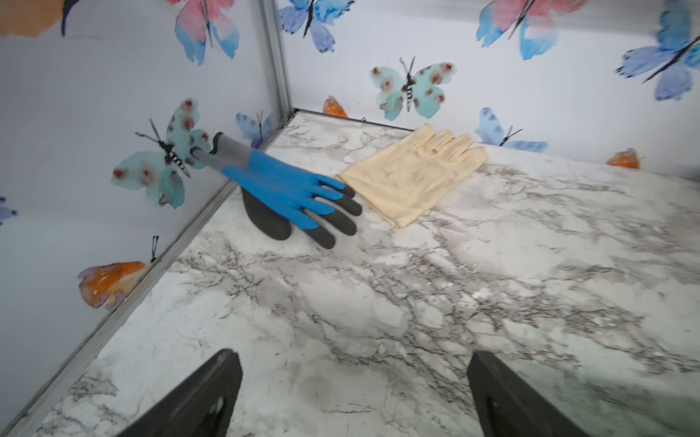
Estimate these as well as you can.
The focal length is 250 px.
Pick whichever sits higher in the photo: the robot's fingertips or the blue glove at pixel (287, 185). the blue glove at pixel (287, 185)
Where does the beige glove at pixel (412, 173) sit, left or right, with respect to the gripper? right
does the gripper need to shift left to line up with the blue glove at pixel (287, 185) yes
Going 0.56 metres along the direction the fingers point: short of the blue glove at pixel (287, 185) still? no
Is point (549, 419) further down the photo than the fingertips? yes
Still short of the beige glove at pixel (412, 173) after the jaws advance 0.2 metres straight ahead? yes
